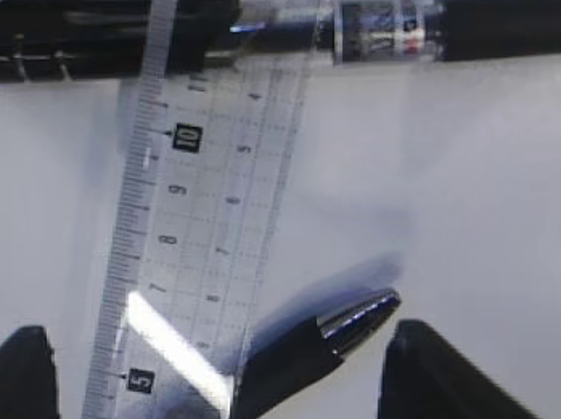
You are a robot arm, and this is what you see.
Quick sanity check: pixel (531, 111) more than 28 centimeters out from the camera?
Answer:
No.
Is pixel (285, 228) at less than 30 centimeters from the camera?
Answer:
Yes.
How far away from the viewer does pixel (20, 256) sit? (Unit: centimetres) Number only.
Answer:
15.9
